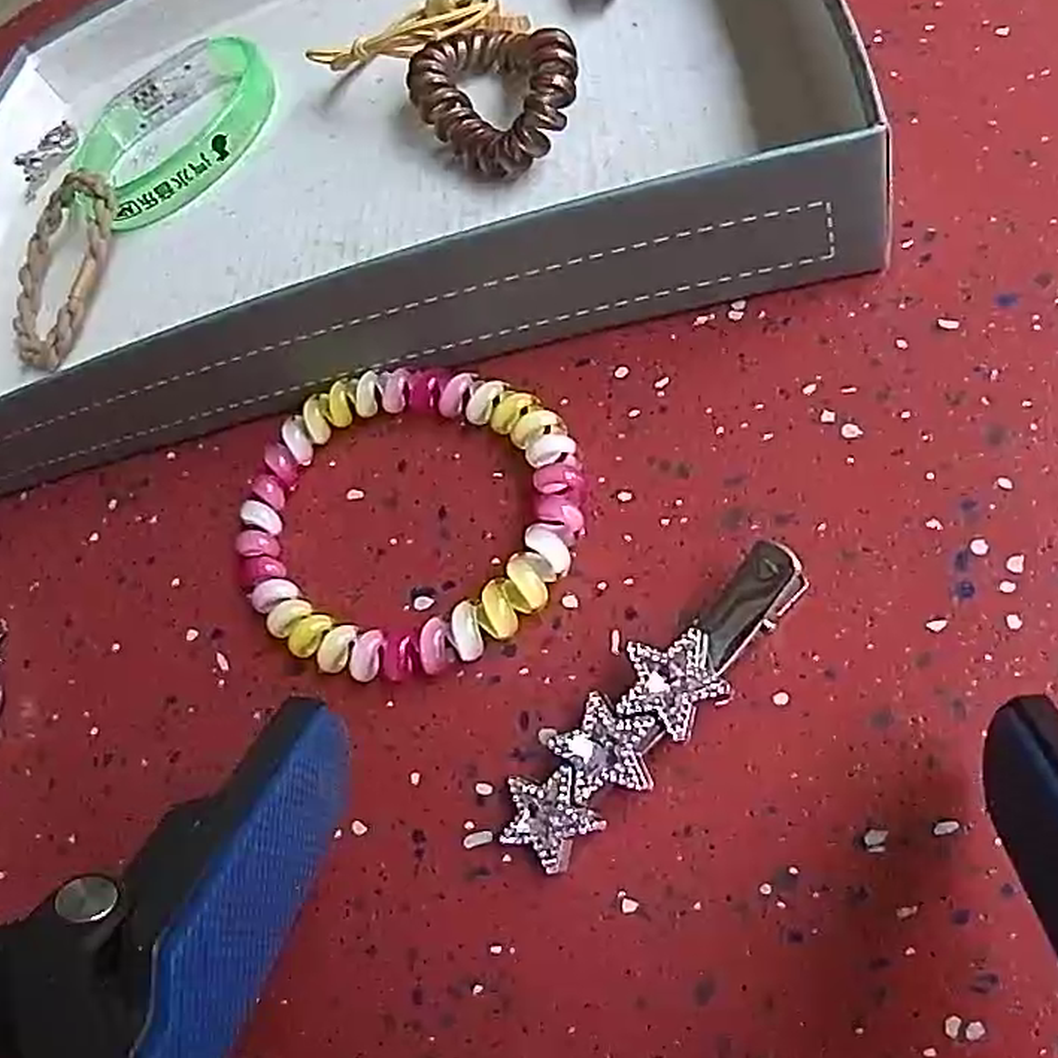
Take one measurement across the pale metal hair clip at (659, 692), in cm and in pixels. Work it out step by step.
Physical size ≈ 6.0 cm
Edge pixels: (526, 845), (786, 549)
Size in the image = √((786 - 526)² + (845 - 549)²) = 394 px
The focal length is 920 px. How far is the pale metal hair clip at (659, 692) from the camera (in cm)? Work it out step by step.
Distance from the camera = focal length · physical size / size in the image = 920 · 6.0 / 394 = 14.0 cm
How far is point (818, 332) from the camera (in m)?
0.169
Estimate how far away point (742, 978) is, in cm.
11.8
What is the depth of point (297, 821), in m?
0.097
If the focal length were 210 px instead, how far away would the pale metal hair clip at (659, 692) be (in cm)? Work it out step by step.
Distance from the camera = focal length · physical size / size in the image = 210 · 6.0 / 394 = 3.2 cm
